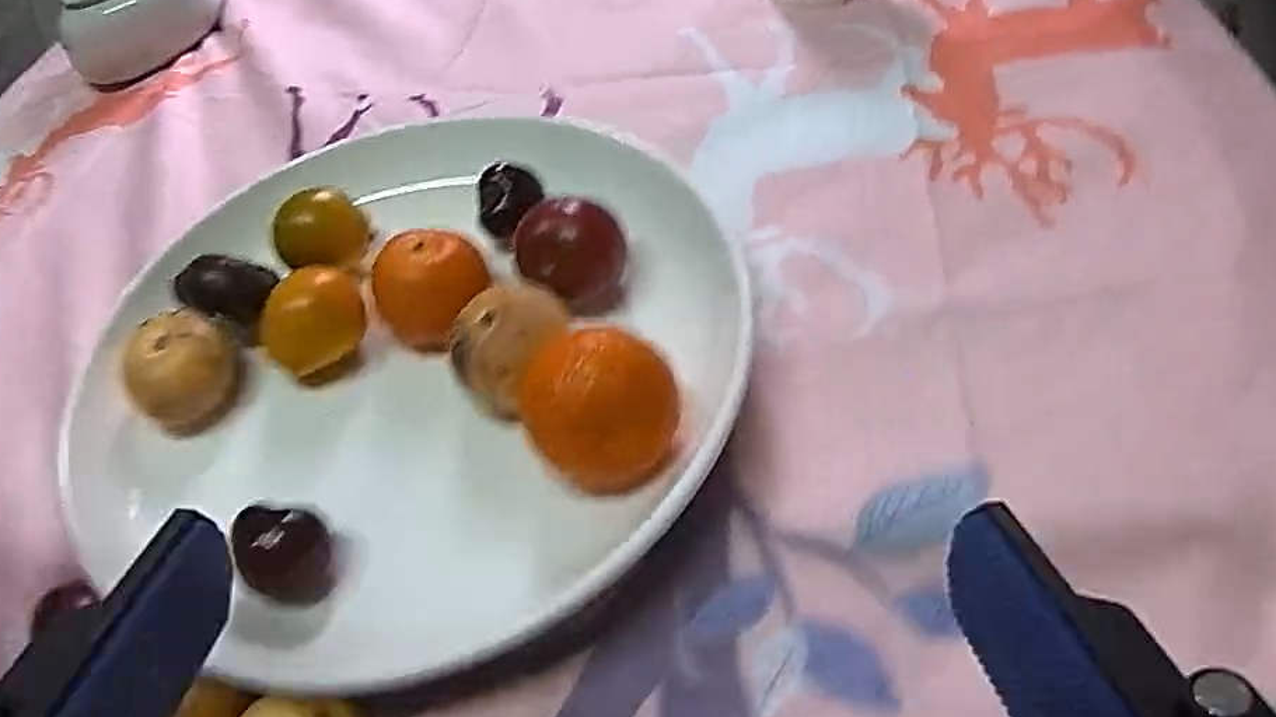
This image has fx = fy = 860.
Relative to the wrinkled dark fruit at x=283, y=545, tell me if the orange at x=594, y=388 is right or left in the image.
Right

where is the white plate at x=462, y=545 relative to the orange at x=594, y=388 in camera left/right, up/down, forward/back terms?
Left by 40 millimeters, down by 52 millimeters, forward by 16 millimeters

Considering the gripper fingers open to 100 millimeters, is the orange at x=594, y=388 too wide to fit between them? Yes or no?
No

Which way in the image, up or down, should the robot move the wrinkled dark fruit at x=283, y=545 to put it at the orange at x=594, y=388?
Up

